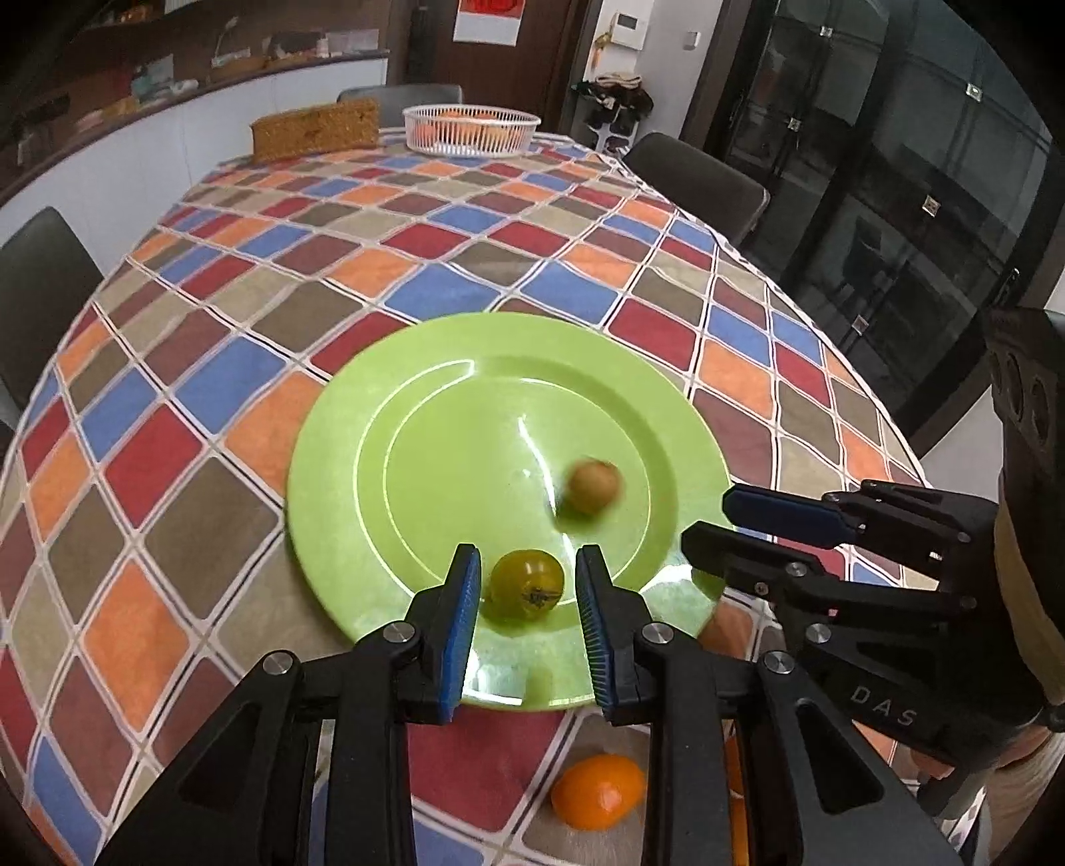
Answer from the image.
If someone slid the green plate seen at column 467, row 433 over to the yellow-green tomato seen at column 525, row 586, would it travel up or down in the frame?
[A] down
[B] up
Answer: A
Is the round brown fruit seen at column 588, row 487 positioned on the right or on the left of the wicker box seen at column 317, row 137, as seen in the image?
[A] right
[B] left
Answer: A
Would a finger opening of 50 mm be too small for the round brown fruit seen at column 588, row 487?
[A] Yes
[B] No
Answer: B
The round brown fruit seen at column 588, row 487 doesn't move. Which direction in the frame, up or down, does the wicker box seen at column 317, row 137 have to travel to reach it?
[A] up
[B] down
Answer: B
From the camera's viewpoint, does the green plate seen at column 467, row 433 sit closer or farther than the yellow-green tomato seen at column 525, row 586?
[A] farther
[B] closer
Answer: A
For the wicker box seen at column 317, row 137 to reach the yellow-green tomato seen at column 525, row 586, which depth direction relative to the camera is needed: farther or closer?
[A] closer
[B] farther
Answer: A
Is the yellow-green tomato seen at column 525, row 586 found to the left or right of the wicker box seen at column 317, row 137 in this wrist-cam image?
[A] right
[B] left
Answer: A
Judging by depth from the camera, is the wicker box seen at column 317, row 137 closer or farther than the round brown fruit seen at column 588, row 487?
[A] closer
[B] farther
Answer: B
